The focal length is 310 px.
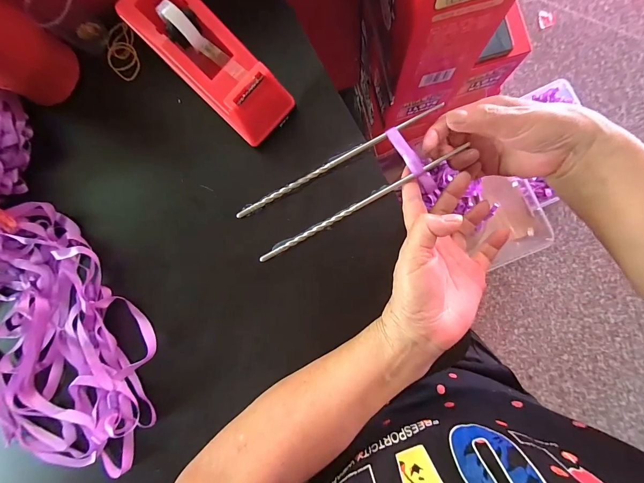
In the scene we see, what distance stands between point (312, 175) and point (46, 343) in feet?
1.083

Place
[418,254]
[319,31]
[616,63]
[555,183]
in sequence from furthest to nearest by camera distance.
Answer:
[616,63], [319,31], [555,183], [418,254]

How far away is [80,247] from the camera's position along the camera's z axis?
312mm

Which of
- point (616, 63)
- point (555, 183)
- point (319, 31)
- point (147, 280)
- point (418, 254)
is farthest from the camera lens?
point (616, 63)

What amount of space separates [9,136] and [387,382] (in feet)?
1.448

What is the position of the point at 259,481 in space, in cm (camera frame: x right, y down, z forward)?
(-4.7, 18.0, 23.1)

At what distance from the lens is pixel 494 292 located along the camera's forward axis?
3.297 ft

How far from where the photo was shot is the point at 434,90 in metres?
0.473

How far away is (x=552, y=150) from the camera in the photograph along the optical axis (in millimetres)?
258

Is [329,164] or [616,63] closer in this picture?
[329,164]

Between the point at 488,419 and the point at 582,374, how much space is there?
1024 mm

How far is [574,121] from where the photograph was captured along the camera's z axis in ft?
0.778

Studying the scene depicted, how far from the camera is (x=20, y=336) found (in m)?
0.333

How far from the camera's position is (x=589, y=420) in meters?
0.970

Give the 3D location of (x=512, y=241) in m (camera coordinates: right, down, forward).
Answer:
(0.454, 0.001, 0.733)

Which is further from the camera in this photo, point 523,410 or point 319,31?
point 319,31

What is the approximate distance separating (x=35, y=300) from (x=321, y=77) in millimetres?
371

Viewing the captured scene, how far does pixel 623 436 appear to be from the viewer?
38.55 inches

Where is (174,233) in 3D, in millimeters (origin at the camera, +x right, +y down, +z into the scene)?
(-169, -9, 352)

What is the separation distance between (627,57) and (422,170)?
1.284 metres

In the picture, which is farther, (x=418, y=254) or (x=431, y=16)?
(x=431, y=16)

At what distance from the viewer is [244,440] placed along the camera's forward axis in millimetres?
246

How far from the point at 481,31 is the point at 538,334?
98.8 cm
